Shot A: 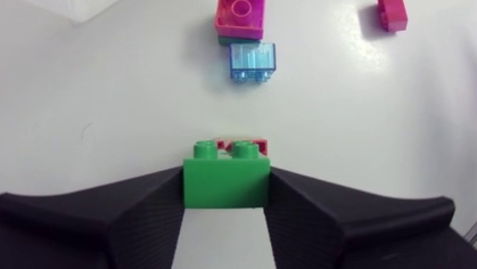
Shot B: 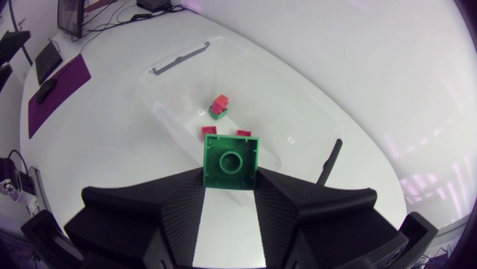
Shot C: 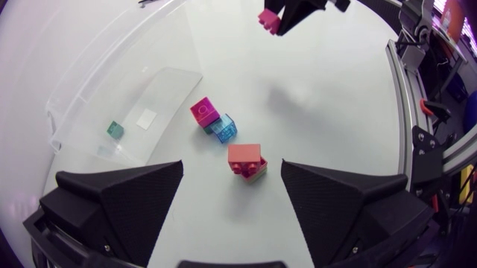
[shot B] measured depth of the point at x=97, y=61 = 0.452 metres
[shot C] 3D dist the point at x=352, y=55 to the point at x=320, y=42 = 0.085 metres
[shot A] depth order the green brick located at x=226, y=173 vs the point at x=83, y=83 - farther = the point at x=83, y=83
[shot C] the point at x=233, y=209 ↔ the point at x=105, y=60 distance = 0.239 metres
